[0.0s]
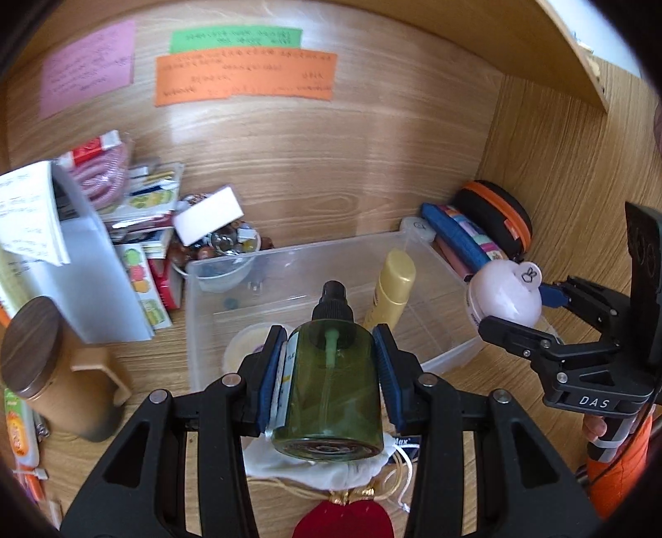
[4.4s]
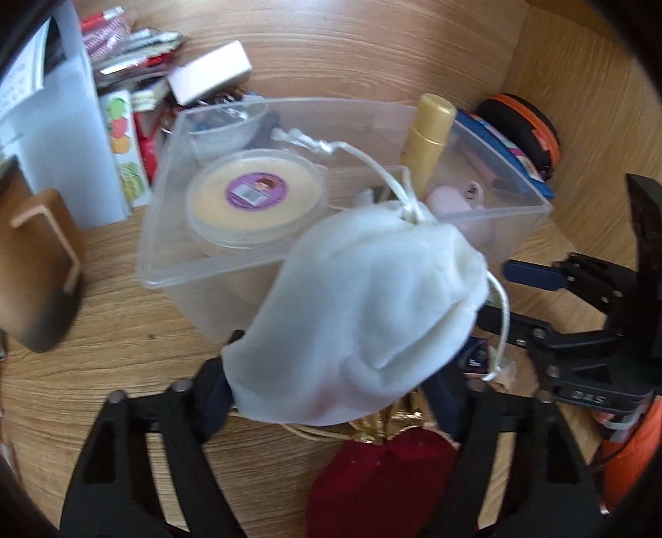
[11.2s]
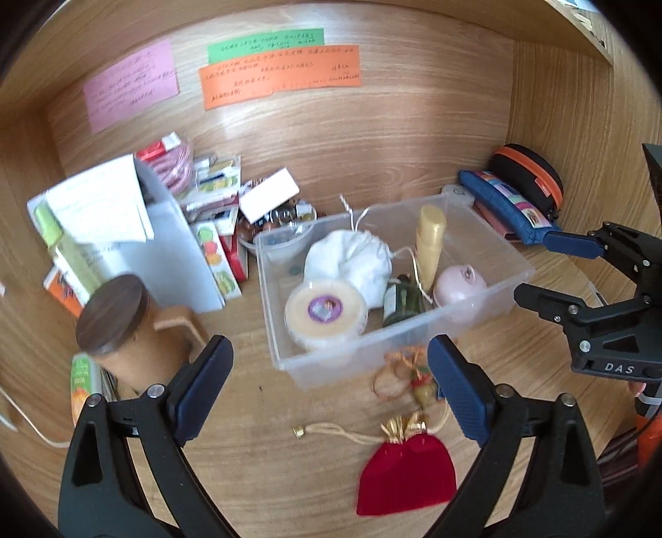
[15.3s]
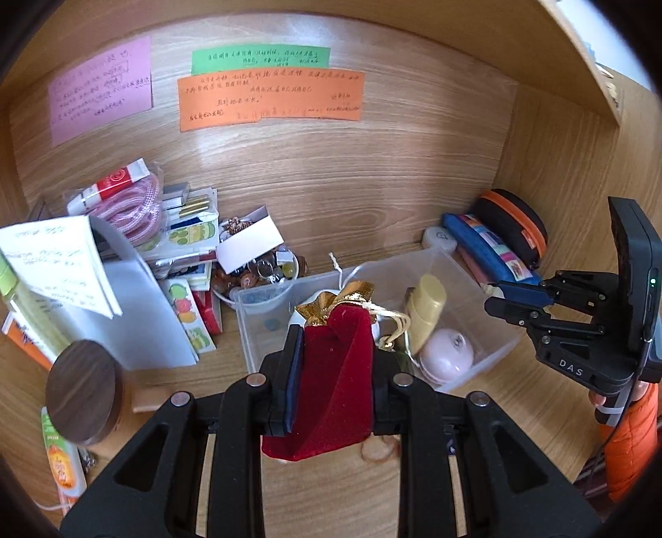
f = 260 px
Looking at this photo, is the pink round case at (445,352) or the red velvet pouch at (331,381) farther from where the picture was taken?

the pink round case

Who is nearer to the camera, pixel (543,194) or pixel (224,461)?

pixel (224,461)

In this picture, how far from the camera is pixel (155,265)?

about 6.9 inches

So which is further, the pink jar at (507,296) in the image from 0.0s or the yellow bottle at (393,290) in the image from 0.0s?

the yellow bottle

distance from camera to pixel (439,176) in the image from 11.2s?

about 16.0 inches

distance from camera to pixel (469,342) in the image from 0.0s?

about 7.1 inches

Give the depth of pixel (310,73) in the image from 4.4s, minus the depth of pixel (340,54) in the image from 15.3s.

1.3 inches

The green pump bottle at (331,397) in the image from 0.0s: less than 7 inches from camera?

yes

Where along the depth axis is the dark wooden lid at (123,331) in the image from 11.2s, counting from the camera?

about 5.3 inches

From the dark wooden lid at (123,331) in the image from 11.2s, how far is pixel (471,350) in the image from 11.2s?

about 12.3 inches

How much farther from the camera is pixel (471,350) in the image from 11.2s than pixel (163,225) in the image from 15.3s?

1.4 inches

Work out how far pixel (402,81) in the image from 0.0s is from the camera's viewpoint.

about 10.4 inches

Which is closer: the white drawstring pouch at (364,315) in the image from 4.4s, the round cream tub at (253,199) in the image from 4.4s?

the white drawstring pouch

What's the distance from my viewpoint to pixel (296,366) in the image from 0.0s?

about 3.5 inches

